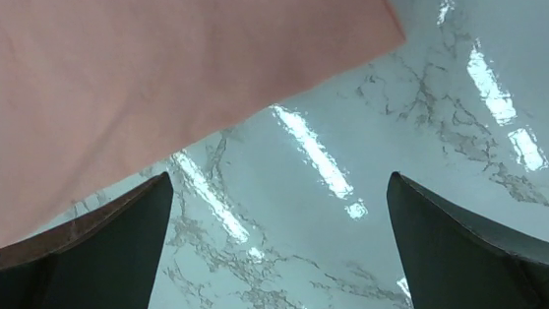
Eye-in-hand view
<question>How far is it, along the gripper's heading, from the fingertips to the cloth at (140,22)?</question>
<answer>9.5 cm from the fingertips.</answer>
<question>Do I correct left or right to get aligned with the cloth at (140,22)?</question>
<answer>Left, as far as I can tell.</answer>
